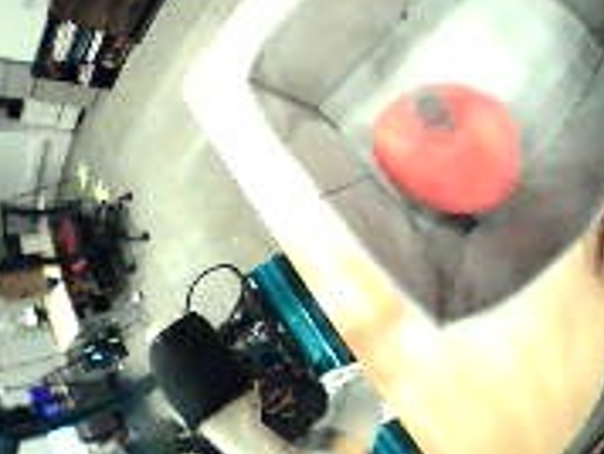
Q: Is the spot at pixel (134, 110) in excess of 3 feet from the lens? (Y/N)
A: Y
Q: How long would a straight line from the spot at pixel (134, 110) to the spot at pixel (327, 164) be? Round it.
A: 7 feet
Q: what is distance of the spot at pixel (25, 164) to the camera
Round it.
A: 6 feet
Q: What depth would a depth sensor at the camera report for the spot at pixel (100, 38)? Round it.
A: 4 feet
Q: Give an estimate of the distance between the spot at pixel (100, 38) and the spot at pixel (25, 164). Round it.
A: 7 feet
